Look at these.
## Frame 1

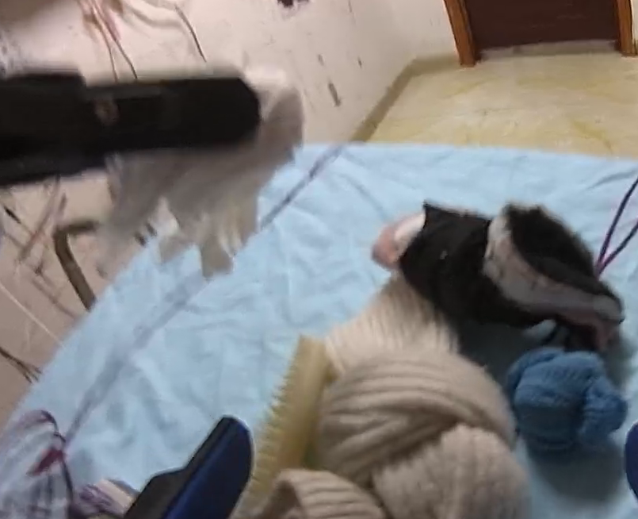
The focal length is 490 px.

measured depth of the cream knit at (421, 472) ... 10.2 centimetres
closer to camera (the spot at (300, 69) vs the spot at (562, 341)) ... the spot at (562, 341)
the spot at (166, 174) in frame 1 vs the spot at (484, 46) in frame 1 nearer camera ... the spot at (166, 174) in frame 1
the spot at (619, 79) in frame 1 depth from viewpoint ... 171.9 centimetres
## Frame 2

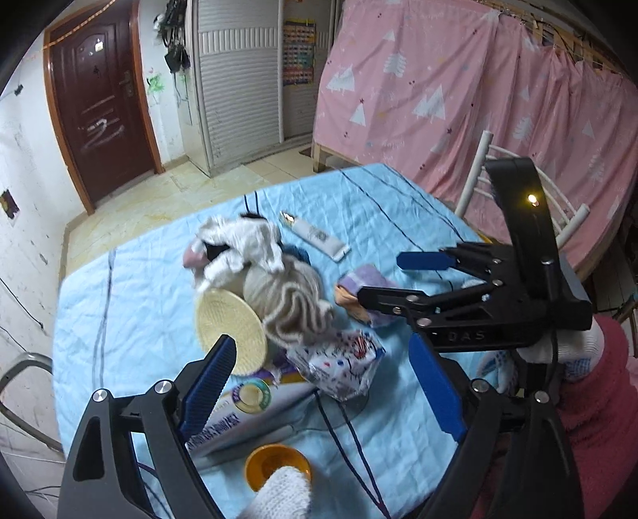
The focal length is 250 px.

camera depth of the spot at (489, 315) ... 11.1 centimetres
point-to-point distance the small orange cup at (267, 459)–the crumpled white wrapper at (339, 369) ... 8.1 centimetres
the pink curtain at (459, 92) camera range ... 86.3 centimetres
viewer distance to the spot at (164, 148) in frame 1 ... 10.7 centimetres
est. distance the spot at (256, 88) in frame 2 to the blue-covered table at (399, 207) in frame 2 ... 192.9 centimetres
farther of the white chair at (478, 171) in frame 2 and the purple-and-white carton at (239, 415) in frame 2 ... the white chair
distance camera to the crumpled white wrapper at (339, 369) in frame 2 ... 14.7 centimetres
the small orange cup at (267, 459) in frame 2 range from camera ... 12.4 centimetres
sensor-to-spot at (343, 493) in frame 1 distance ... 10.0 centimetres
